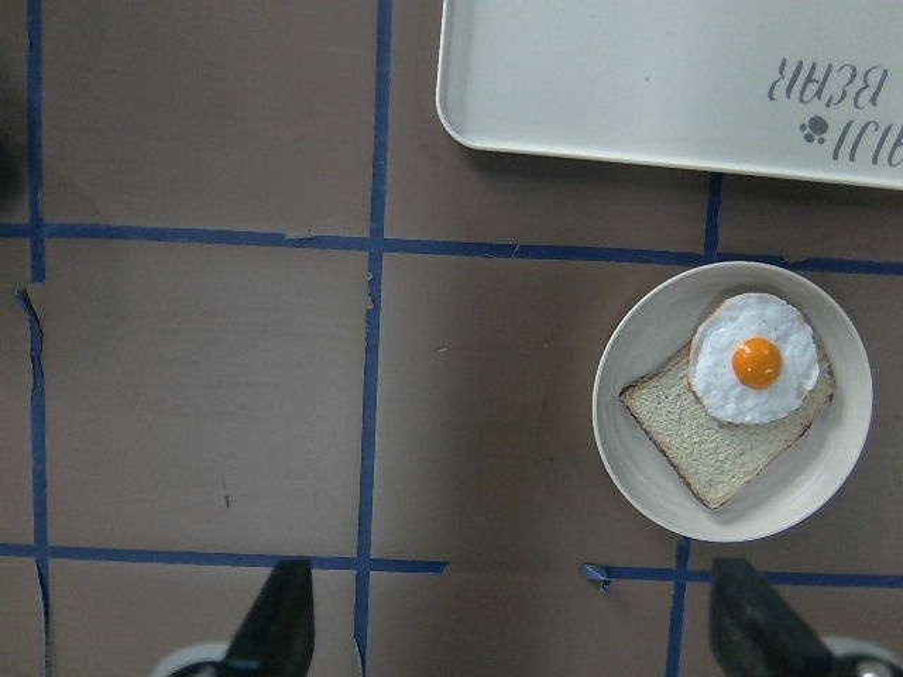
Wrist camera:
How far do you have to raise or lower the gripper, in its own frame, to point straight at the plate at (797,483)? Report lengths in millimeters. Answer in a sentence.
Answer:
The up/down offset of the plate at (797,483) from the tool axis, in gripper coordinates, is 80 mm down.
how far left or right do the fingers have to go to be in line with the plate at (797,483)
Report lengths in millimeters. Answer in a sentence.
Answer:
Measured sideways from the fingers, the position of the plate at (797,483) is 238 mm to the right.
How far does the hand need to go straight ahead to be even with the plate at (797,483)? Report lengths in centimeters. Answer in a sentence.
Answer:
Counting only the direction the gripper points, the plate at (797,483) is ahead of the jaw tips by 31.0 cm.
